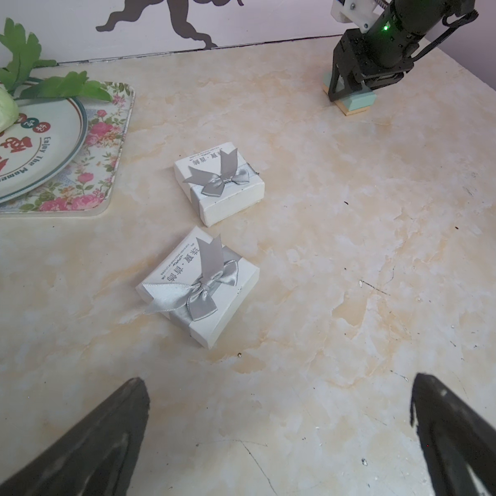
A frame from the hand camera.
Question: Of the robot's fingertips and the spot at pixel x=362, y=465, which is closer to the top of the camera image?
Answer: the robot's fingertips

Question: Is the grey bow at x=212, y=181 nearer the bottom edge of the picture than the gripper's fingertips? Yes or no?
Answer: no

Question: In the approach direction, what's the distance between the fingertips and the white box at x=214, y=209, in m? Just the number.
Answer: 0.205

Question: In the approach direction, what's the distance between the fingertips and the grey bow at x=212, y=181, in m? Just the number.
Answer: 0.223

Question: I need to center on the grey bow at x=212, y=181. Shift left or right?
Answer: left

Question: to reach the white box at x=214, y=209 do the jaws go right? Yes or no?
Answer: no

